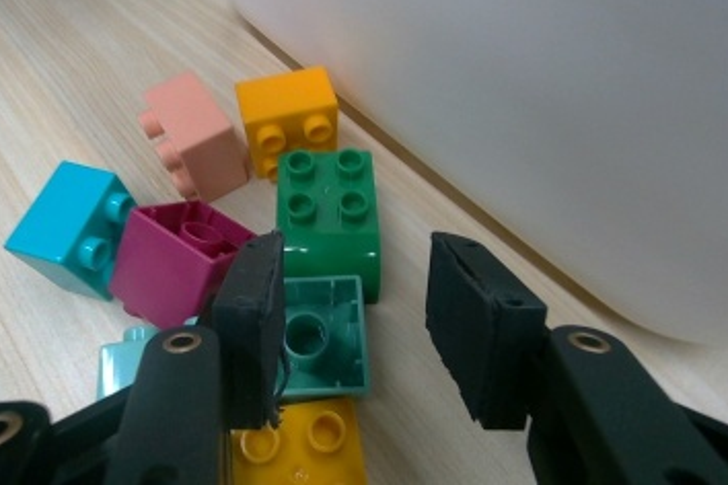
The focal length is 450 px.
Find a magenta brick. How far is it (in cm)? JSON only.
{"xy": [184, 241], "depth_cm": 12.3}
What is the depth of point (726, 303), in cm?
10.3
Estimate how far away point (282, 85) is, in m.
0.149
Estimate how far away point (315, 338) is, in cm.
12.5
